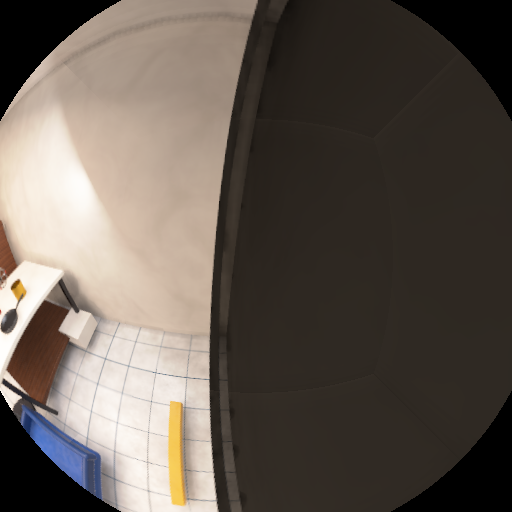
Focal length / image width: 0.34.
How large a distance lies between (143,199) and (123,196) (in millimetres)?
159

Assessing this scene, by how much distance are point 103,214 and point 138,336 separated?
1.29m

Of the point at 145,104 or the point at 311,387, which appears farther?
the point at 145,104

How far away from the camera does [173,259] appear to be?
1.14m

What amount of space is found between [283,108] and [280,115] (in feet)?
0.07

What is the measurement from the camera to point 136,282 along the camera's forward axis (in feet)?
3.96

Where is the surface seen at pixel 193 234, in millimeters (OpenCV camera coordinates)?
(-400, -138, 1062)

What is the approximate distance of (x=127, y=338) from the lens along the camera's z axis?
1358mm

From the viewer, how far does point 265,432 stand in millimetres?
199

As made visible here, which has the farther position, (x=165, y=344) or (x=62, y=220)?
(x=165, y=344)

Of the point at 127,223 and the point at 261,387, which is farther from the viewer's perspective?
the point at 127,223

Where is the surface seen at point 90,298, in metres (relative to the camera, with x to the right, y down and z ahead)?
(-1.805, 0.463, 1.248)

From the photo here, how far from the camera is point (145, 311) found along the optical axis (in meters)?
1.40

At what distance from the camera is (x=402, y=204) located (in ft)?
0.20

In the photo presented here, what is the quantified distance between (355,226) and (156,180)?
3.521ft

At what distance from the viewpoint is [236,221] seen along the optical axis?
1054 millimetres

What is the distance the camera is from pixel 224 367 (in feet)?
4.62

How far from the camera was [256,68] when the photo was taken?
55.2cm

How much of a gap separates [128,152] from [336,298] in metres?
1.20

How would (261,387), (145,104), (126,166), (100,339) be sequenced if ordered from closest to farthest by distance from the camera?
(261,387), (145,104), (126,166), (100,339)

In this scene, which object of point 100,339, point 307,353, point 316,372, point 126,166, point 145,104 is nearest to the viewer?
point 316,372

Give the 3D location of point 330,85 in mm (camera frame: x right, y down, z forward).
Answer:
(74, -170, 102)

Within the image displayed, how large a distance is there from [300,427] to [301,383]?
55 millimetres
